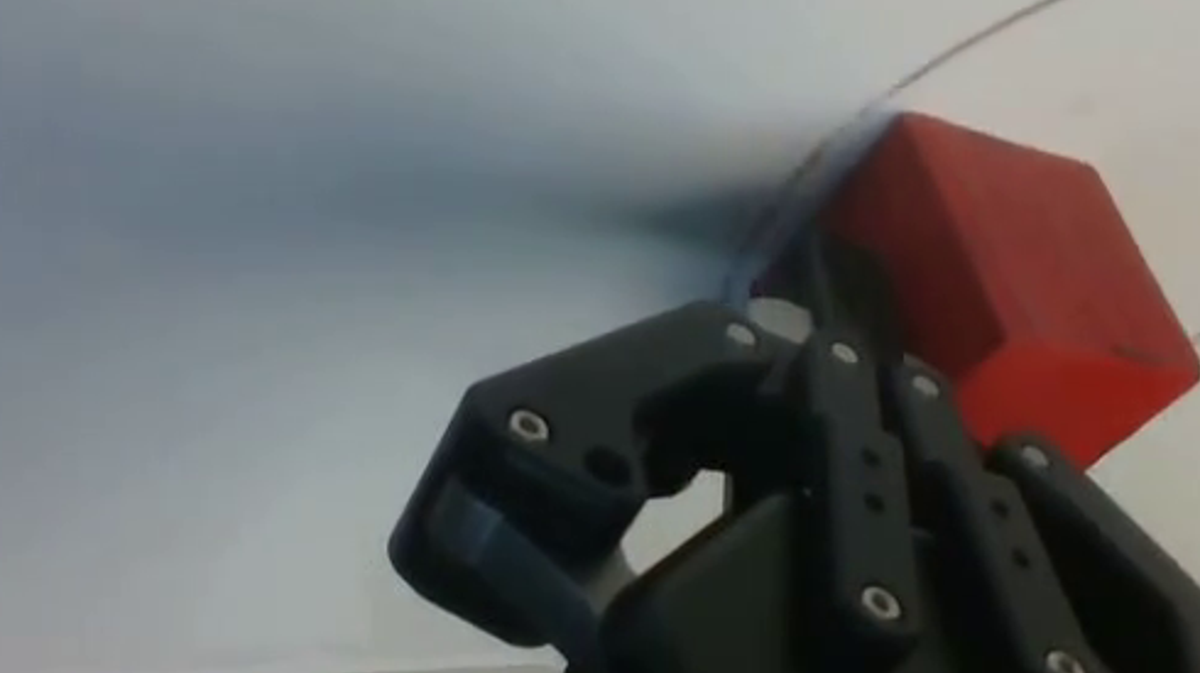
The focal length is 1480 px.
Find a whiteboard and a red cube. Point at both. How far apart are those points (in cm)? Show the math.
Whiteboard: at (216, 260), depth ≈ 25.3 cm
Red cube: at (1010, 270), depth ≈ 23.2 cm
Offset in the image plane ≈ 12.9 cm
Depth offset = 25.3 − 23.2 = 2.1 cm
Distance = √(offset in the image plane² + depth offset²) = √(12.9² + 2.1²) = 13.1 cm
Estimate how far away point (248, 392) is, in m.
0.287
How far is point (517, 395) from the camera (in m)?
0.162
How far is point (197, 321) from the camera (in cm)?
26.6
